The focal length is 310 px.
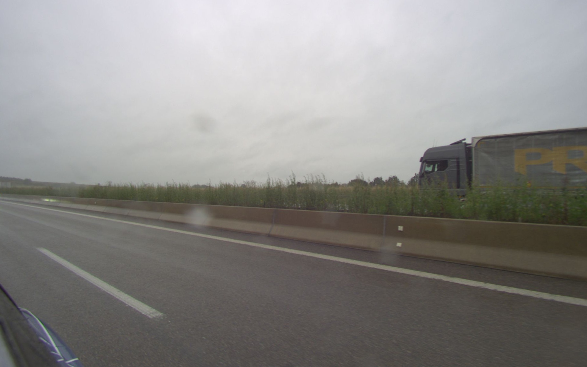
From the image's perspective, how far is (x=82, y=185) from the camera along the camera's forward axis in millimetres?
25565

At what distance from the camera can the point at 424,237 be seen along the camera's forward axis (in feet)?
21.1

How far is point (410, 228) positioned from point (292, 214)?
337cm

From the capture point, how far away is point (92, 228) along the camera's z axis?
11689mm

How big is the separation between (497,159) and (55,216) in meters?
24.2

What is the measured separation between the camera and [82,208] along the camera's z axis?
2127 centimetres

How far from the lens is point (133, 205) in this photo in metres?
15.9

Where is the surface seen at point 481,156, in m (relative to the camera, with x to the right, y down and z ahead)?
(9.77, -1.30, 15.50)

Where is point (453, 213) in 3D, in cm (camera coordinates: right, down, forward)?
(381, 70, 705)

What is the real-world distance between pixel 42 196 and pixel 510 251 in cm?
4091

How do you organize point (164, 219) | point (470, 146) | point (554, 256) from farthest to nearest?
point (470, 146), point (164, 219), point (554, 256)

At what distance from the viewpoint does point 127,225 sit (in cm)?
1275

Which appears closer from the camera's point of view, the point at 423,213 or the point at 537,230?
the point at 537,230

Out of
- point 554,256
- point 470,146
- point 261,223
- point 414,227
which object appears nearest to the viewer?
point 554,256

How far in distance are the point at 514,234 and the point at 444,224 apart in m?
1.12

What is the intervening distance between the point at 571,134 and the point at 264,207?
13.6m

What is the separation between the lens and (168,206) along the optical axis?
13.5m

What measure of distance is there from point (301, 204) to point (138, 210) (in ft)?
32.2

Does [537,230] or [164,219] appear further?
[164,219]

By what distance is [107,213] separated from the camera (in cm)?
1776

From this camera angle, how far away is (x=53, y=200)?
87.5 ft

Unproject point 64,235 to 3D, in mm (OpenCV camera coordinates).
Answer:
(-7338, 1685, 9975)

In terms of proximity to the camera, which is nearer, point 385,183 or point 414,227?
point 414,227
